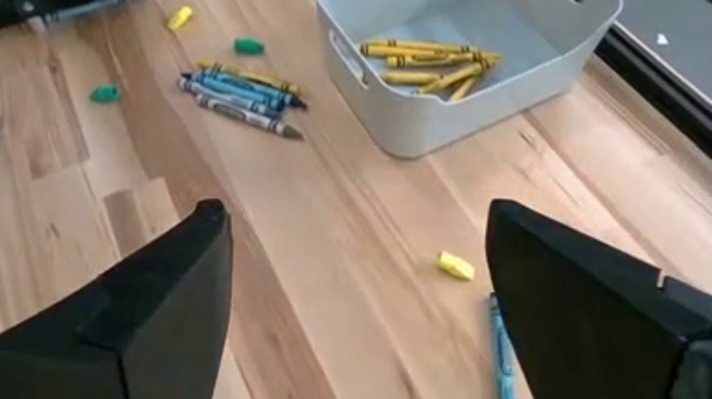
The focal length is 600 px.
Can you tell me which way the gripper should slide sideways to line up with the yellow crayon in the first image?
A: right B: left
B: left

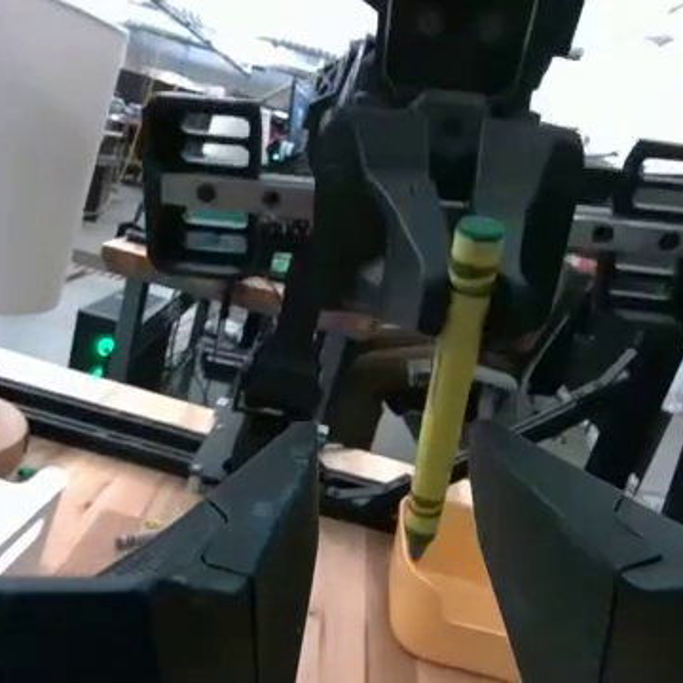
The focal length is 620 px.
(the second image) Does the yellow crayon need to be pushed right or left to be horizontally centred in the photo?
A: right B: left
B: left

